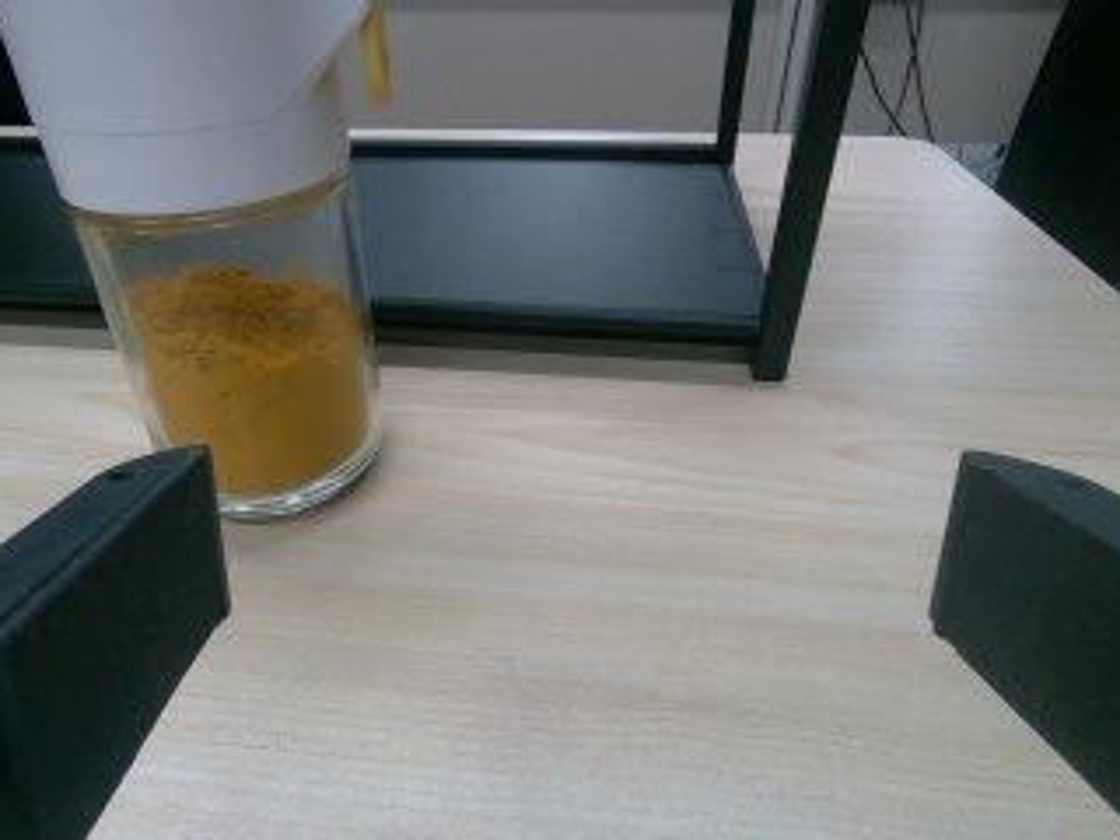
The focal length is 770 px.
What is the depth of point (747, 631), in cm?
15.7
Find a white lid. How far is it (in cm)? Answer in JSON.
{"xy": [180, 89], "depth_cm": 12.7}
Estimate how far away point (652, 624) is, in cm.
15.9
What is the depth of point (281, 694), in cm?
14.6
